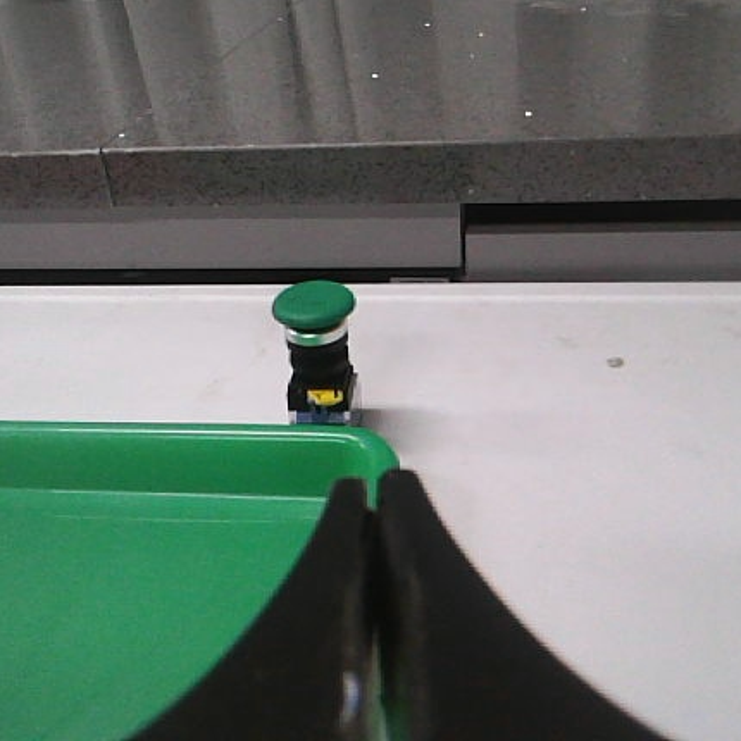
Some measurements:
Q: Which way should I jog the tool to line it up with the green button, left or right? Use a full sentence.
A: The green button is positioned to the gripper's left.
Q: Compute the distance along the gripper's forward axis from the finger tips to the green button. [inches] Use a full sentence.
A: Ignoring sideways offset, the green button is ahead of the fingertips along the gripper's pointing direction by 10.3 inches.
